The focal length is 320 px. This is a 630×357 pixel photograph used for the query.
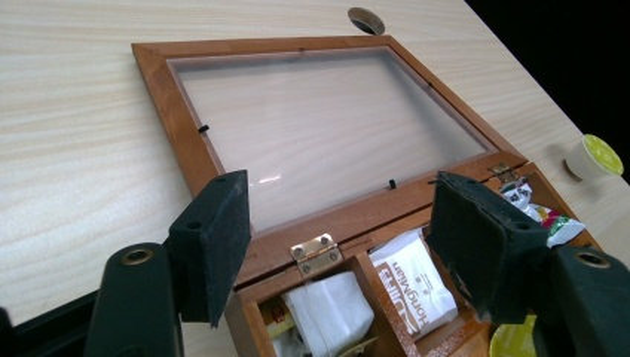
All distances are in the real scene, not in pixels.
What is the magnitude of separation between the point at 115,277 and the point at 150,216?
0.142 m

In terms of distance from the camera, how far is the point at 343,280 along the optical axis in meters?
0.166

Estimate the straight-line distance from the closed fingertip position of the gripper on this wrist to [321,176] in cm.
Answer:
13.4

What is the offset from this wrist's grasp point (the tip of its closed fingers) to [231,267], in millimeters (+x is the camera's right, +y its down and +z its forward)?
(-32, 16, -28)

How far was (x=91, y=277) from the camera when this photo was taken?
0.164 m

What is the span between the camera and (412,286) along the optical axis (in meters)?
0.187

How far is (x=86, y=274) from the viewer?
16.4cm

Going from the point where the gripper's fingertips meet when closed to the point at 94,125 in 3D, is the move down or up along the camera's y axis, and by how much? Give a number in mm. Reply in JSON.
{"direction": "up", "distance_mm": 41}

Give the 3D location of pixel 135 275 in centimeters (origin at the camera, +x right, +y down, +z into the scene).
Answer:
(-3.4, 1.8, 6.1)

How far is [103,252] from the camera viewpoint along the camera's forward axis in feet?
0.563

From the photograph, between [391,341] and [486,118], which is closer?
[391,341]

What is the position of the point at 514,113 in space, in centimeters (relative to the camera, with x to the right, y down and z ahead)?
(25.0, -8.1, 40.1)

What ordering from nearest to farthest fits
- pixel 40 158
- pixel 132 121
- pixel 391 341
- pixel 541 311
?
pixel 541 311 → pixel 391 341 → pixel 40 158 → pixel 132 121

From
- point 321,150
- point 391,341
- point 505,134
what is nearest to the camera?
point 391,341

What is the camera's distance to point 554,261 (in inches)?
2.54

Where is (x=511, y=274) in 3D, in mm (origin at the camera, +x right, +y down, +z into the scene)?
(44, 21, 71)

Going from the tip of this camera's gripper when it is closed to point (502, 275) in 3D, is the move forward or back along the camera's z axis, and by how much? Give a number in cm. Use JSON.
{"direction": "back", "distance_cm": 4.2}

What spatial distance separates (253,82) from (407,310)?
0.206 m

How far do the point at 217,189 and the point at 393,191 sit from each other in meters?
0.138

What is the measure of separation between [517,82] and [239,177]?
0.484m

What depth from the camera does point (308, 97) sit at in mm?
285

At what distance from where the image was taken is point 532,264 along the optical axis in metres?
0.069

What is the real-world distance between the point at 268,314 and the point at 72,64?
0.214m

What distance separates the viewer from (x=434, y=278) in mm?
192

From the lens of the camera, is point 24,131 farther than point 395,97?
No

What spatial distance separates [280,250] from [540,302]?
0.110 m

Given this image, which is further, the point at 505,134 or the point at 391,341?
the point at 505,134
